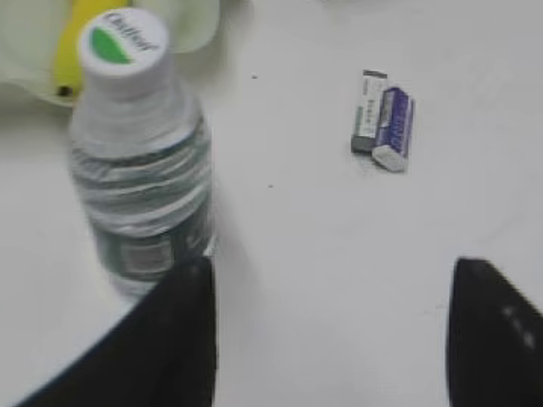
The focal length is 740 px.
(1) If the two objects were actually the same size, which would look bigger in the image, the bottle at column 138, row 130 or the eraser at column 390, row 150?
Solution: The bottle.
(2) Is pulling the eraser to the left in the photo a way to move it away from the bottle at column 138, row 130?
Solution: No.
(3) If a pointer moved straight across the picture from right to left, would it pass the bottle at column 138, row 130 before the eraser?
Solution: No.
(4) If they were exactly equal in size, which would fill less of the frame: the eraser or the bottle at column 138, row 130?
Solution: The eraser.
